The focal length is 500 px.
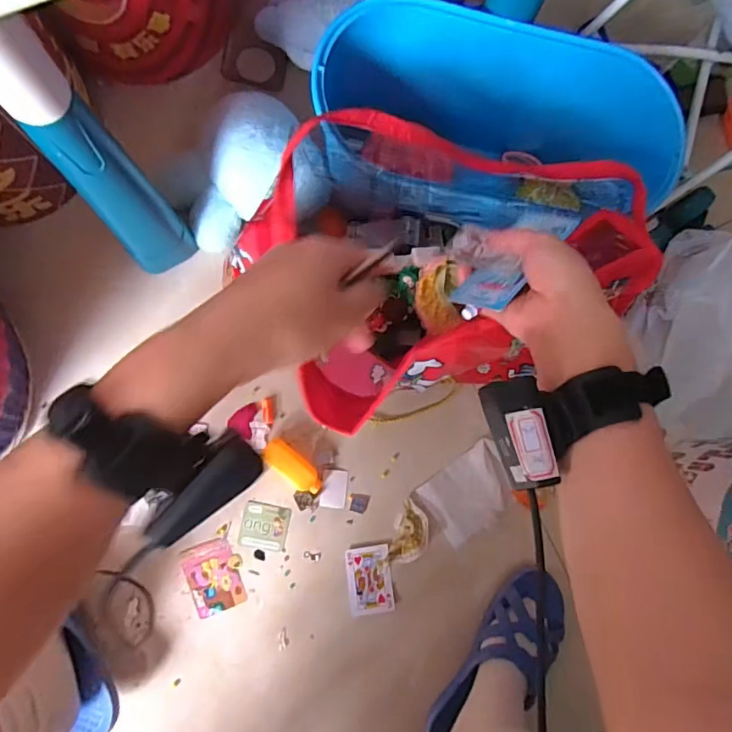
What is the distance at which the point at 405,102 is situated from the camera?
617mm

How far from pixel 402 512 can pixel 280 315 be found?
0.472 m

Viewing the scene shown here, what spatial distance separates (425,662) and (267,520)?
27.9 centimetres

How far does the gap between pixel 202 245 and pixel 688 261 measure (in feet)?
2.041

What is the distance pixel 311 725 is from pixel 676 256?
2.493 feet

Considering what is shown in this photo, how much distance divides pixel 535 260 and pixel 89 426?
0.984ft

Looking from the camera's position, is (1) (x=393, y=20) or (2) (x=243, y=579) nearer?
(1) (x=393, y=20)

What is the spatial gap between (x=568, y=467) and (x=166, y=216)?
484mm

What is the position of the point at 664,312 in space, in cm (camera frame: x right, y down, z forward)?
(39.3, -7.0, 65.1)

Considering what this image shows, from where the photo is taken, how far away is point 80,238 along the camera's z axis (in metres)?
0.666

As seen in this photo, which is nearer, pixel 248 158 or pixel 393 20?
pixel 393 20

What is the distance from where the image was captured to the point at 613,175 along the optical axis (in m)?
0.510

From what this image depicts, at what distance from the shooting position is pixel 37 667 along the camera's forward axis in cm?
49.3

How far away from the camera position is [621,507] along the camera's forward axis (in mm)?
283

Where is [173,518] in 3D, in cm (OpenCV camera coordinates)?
(-10.1, 8.1, 26.6)

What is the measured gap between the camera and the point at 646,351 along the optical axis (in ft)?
2.221

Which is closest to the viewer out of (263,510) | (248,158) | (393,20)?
(393,20)

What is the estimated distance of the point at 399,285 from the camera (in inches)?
21.90

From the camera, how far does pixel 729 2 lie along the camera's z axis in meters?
0.570

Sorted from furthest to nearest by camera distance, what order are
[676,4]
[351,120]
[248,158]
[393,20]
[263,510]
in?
[676,4]
[263,510]
[248,158]
[393,20]
[351,120]

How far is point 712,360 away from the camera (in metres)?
0.605

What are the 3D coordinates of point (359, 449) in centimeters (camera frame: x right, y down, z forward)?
(-0.8, 11.1, 66.7)

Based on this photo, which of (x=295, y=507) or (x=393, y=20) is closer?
(x=393, y=20)
